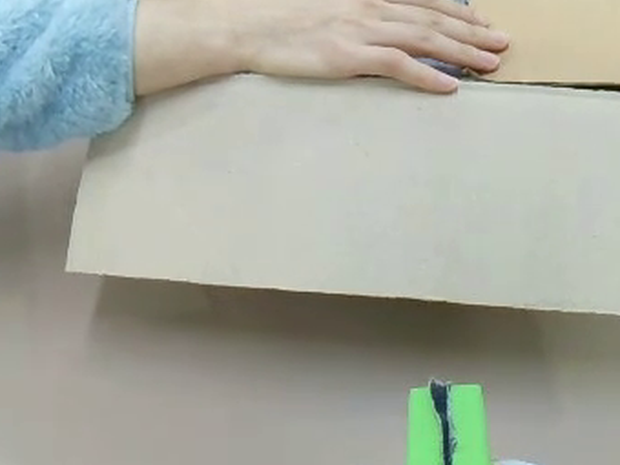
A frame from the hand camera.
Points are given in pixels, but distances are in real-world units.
How far are the spot at column 228, row 433 and the spot at column 223, row 250 from each other? Answer: 108 mm
How far are the spot at column 358, row 330 and the spot at column 154, row 365 from each other? Answer: 130 mm
How far are the spot at column 250, row 154 and the spot at column 172, row 19 from each other? Answer: 94 mm
How much farther from the viewer is the spot at column 68, row 203 than the spot at column 228, row 433? Answer: 117 mm
